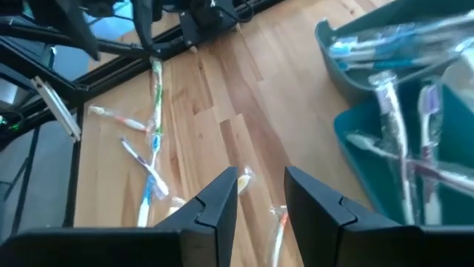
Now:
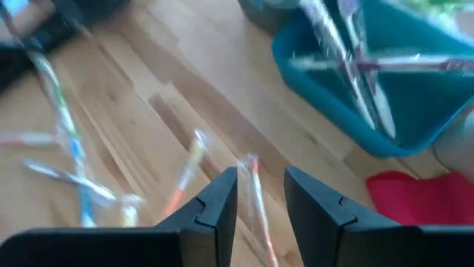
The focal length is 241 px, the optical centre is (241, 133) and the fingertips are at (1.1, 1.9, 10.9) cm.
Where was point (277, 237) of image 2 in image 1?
out of view
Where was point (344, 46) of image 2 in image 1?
[407, 144]
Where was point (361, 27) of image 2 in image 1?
[435, 130]
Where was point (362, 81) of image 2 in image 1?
[416, 185]
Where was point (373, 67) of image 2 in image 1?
[434, 175]
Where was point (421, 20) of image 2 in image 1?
out of view
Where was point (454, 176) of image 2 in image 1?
out of view
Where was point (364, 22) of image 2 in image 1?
[441, 126]
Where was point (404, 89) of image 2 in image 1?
[463, 209]
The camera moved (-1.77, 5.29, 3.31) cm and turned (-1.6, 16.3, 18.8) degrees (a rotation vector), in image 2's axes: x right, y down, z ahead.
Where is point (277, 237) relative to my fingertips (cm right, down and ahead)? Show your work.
Same point in image 1: out of view, so can't triangulate
Depth: about 26.3 cm
Right of the camera = (x - centre x) * depth / focal length = (277 - 241) * 26.3 / 241 = 3.9 cm
Down from the camera = (y - centre y) * depth / focal length = (237 - 133) * 26.3 / 241 = 11.3 cm
Offset = (right, down, depth) - fingertips = (3.9, 11.3, 26.3) - (1.1, 1.9, 10.9) = (2.8, 9.4, 15.4) cm
Between the fingers? no
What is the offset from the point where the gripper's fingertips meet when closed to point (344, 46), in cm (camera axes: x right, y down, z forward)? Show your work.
Same point in image 1: (407, 144)
Lens distortion: small
Without the rotation = (407, 144) rotated by (1.6, -16.3, -18.8) degrees = (316, 100)
Disparity in y = 100 - 46 = 54 px
Pixels from centre = 100 - 133 = -33 px
Depth = (focal length * move down - pixels from centre * move ahead) / disparity = (241 * 5.29 - (-33) * 3.31) / 54 = (1274.89 - (-109.23)) / 54 = 1384.12 / 54 = 25.6 cm
Right of the camera = (x - centre x) * depth / focal length = (344 - 241) * 25.6 / 241 = 10.9 cm
Down from the camera = (y - centre y) * depth / focal length = (46 - 133) * 25.6 / 241 = -9.2 cm
Offset = (right, down, depth) - fingertips = (10.9, -9.2, 25.6) - (1.1, 1.9, 10.9) = (9.8, -11.1, 14.7) cm
Between the fingers? no
